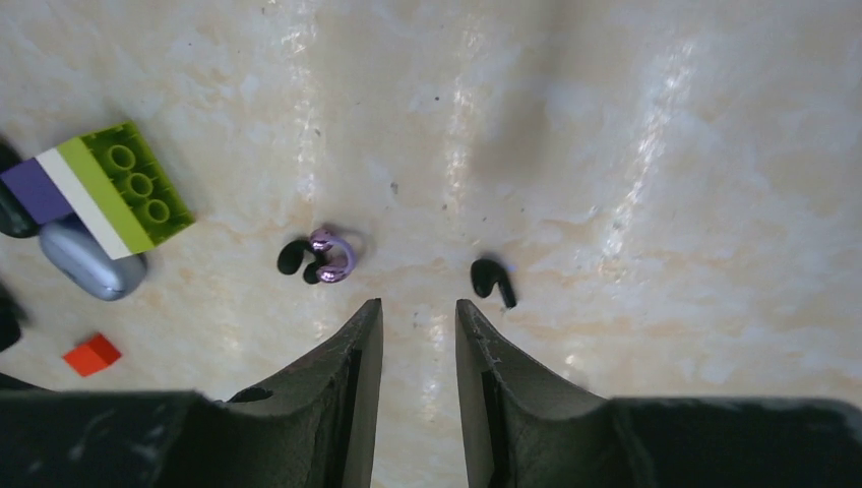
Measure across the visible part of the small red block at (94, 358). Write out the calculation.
Physical size: about 2.7 cm
Edge pixels: (82, 342), (102, 369)
Size in the image = sqrt((102 - 82)^2 + (369 - 342)^2) = 34 px
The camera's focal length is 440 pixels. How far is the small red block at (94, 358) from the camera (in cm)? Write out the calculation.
Distance from the camera = focal length * physical size / size in the image = 440 * 2.7 / 34 = 34.9 cm
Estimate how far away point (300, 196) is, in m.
0.23
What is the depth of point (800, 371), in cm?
19.8
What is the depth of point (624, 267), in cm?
19.7
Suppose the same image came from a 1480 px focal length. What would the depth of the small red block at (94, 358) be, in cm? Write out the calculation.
Distance from the camera = focal length * physical size / size in the image = 1480 * 2.7 / 34 = 117.5 cm
